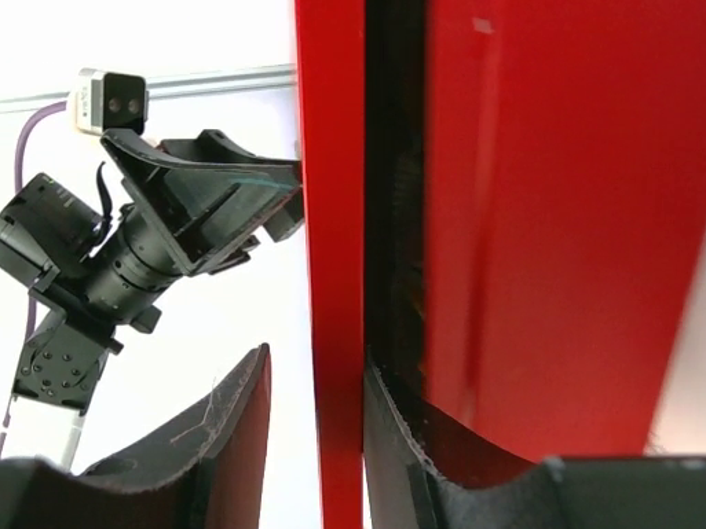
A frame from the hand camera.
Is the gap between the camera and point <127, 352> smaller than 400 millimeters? Nope
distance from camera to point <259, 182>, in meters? 0.300 meters
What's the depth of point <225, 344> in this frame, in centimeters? 89.9 centimeters
